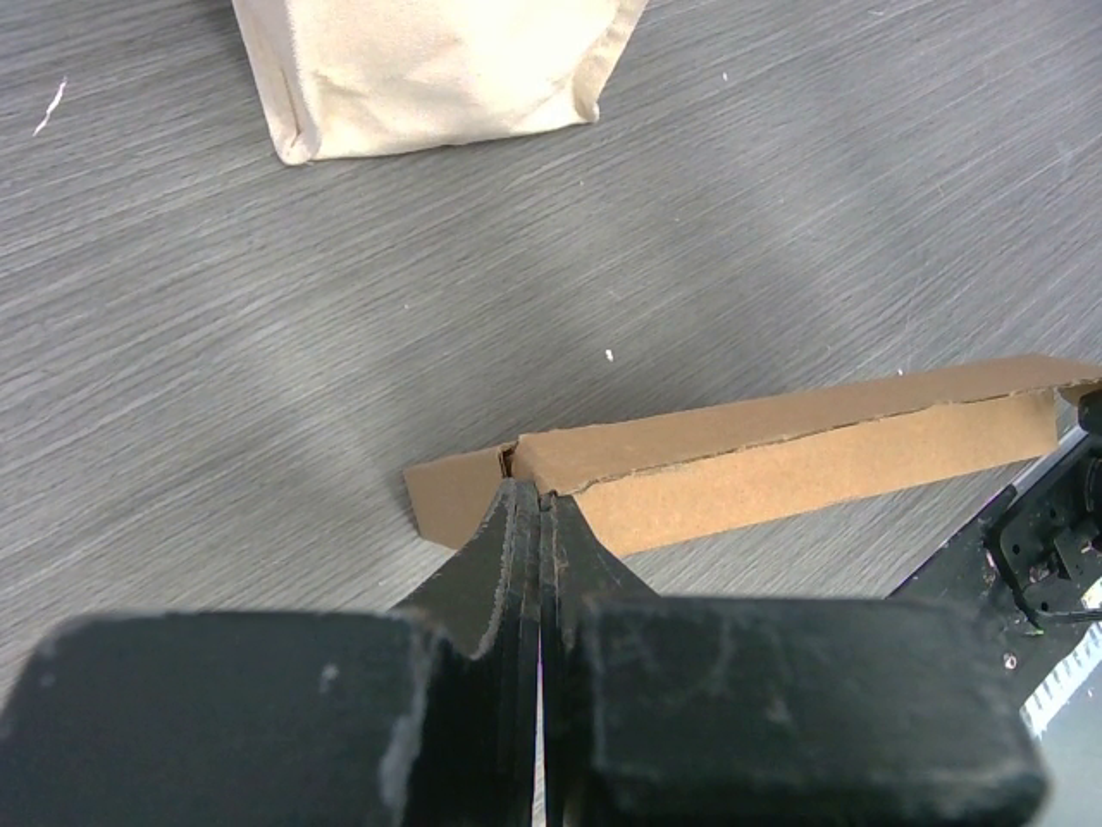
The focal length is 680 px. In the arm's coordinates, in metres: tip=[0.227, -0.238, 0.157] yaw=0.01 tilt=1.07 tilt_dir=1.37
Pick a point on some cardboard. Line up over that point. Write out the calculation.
Cardboard: at (686, 474)
Where the gripper would land: (454, 506)
Error right in the image ≈ 0.043 m
Error up in the image ≈ 0.007 m
Image right, in the arm's axes = (cos(yaw), sin(yaw)) = (cos(0.01), sin(0.01)) = (1.000, 0.010)
Image up, in the arm's axes = (-sin(yaw), cos(yaw)) = (-0.010, 1.000)
Move = error right × image right + error up × image up = 0.043 × (1.000, 0.010) + 0.007 × (-0.010, 1.000) = (0.043, 0.007) m
New position = tip + move = (0.227, -0.238) + (0.043, 0.007) = (0.270, -0.231) m
Length of the move = √(0.043² + 0.007²) = 0.044 m
Lined up already (within 0.02 m)? 0.044 ≥ 0.02, so no
